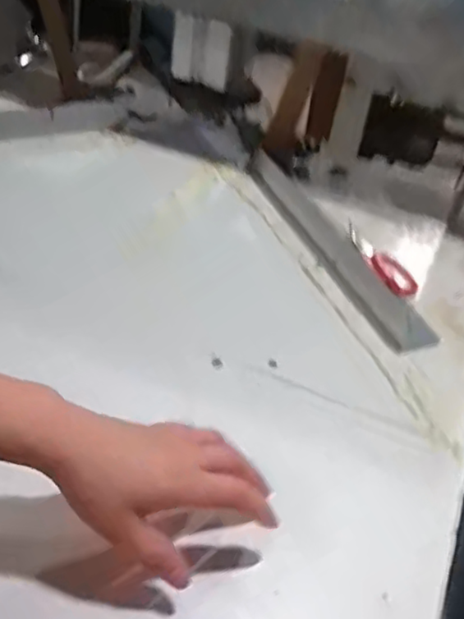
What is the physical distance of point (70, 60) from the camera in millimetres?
1108

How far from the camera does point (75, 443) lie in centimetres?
35.2

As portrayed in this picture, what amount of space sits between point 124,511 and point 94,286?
0.42 m

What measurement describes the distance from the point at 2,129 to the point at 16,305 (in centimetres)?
22.1

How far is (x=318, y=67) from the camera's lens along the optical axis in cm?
79.9

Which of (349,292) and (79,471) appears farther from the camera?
(349,292)

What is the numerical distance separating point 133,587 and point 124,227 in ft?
1.49

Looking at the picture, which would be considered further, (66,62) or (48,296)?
(66,62)

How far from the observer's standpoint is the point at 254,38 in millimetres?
767

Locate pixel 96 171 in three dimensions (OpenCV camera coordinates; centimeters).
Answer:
(-17.6, -17.6, 82.5)

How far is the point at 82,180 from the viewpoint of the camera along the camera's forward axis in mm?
823

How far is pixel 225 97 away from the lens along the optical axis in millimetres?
830

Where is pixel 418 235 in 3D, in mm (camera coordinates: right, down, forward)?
(204, -82, 754)

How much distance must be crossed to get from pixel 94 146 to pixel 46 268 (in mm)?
194

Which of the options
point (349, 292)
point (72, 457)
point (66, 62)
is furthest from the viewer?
point (66, 62)

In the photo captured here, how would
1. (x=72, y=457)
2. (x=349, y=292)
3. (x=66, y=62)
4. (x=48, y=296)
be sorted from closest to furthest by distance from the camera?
(x=72, y=457) < (x=349, y=292) < (x=48, y=296) < (x=66, y=62)

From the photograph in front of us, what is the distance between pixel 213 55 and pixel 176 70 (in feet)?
0.16

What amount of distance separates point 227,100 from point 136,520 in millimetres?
606

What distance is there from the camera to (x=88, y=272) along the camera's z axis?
75.7cm

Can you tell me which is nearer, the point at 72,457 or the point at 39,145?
the point at 72,457

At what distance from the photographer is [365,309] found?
65.1 cm

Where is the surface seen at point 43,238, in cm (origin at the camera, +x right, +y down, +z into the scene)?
(-23.5, -8.8, 79.1)

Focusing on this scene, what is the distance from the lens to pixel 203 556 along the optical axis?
1.401 feet
